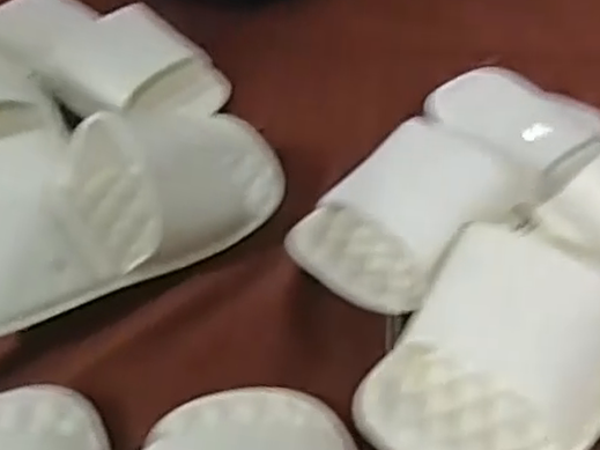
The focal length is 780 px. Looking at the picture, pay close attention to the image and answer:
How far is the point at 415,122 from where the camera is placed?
47.9 centimetres

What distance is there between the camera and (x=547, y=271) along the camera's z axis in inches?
15.08

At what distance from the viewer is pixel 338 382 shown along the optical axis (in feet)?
1.327

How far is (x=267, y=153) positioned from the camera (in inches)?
20.70

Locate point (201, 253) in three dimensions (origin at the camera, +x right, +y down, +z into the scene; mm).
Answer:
(-58, 17, 462)

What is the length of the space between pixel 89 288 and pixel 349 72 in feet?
0.933

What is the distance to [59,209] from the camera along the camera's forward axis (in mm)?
458

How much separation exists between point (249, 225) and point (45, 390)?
15.8 centimetres

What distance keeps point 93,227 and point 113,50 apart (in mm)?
172

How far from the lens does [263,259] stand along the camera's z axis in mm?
464

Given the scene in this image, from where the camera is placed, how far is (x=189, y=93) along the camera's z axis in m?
0.587

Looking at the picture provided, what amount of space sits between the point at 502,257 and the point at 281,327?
0.414 ft

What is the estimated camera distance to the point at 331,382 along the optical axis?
0.406 m

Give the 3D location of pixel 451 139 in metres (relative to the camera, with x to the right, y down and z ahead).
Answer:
(0.089, -0.050, 0.458)

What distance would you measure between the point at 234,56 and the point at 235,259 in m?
0.227

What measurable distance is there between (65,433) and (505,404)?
209mm

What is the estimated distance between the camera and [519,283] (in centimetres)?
38.6

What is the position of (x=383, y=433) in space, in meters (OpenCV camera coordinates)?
(0.039, 0.097, 0.361)
